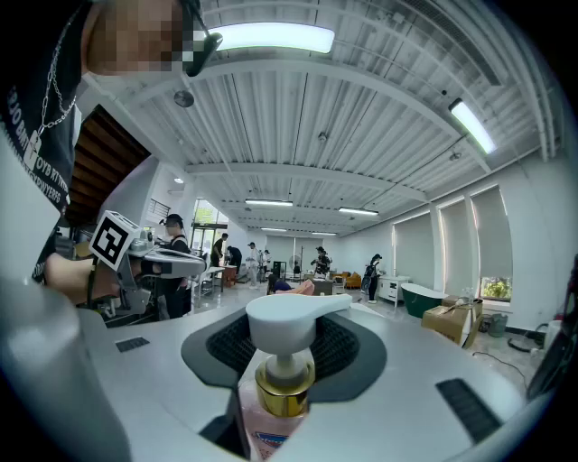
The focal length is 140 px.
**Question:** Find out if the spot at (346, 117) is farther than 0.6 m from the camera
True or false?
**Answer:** True

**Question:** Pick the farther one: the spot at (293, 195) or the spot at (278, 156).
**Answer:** The spot at (293, 195)

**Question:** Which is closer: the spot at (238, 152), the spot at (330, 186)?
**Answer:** The spot at (238, 152)

